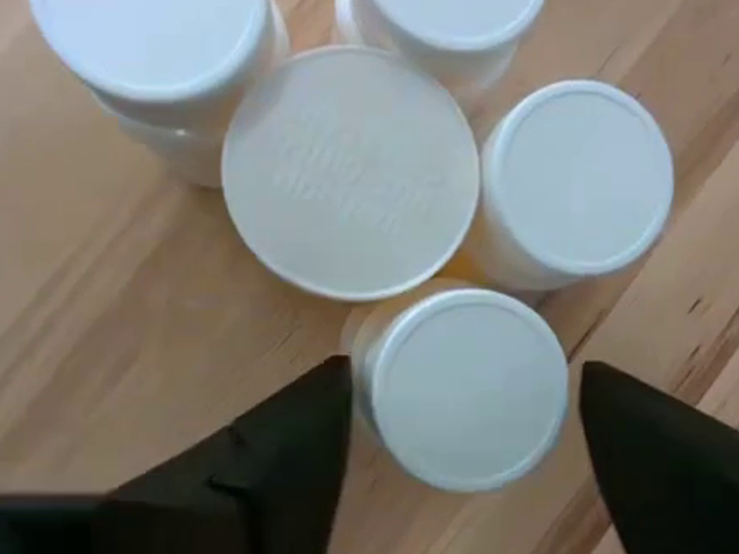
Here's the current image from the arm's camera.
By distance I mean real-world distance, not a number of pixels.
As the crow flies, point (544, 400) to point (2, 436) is 143 millimeters.
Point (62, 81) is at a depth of 158 millimeters.
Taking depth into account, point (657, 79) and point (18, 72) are 187 millimeters apart.
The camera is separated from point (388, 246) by 97 millimeters.
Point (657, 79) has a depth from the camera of 172 millimeters.
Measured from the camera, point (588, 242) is 96 millimeters away.
